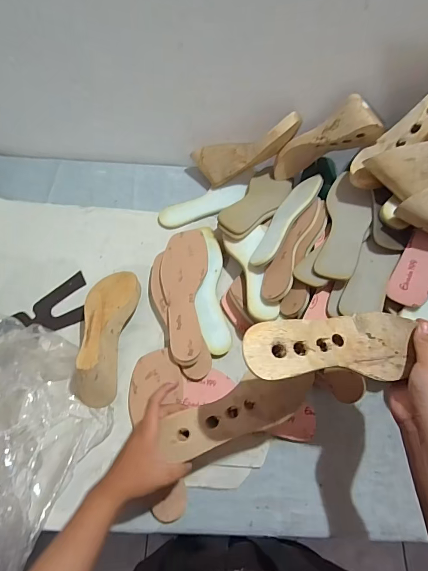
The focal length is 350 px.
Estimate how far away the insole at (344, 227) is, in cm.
59.2
